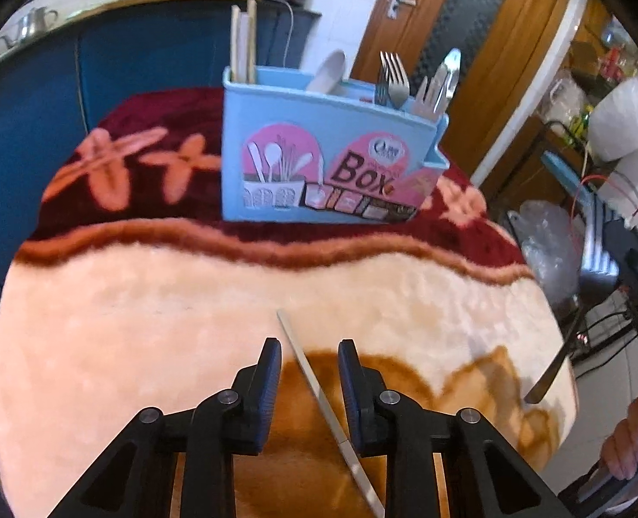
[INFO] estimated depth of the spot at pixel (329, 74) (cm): 16.0
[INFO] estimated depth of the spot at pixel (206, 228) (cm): 18.5
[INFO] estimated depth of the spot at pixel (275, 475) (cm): 10.3
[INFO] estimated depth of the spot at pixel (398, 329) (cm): 17.5
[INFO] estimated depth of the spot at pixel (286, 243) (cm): 19.5
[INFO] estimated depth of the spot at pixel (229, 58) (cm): 70.6
